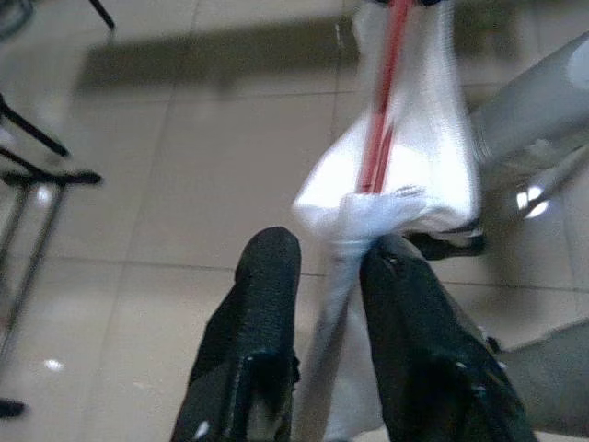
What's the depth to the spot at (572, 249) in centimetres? 85.7cm
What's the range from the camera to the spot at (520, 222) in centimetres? 88.9cm
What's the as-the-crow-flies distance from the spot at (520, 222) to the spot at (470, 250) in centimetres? 13.8cm
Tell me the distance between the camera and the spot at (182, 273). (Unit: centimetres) 97.9cm
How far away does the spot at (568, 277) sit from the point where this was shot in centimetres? 84.2cm
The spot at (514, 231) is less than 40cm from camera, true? no
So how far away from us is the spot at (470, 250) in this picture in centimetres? 88.8cm
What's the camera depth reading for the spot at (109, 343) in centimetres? 95.3cm
